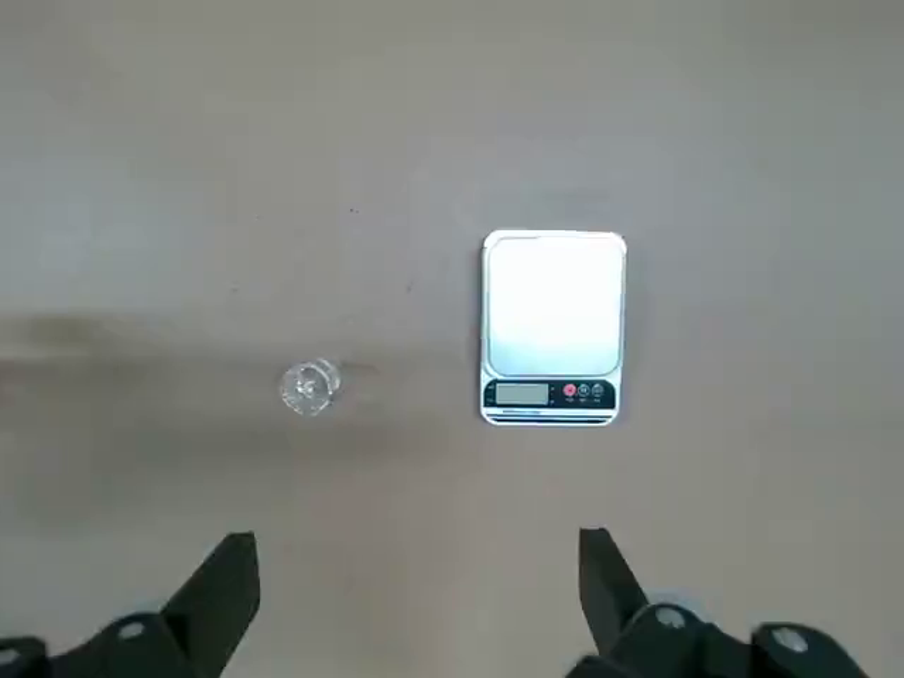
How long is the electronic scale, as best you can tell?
~200 millimeters
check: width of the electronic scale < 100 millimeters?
no
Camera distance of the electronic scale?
~548 millimeters
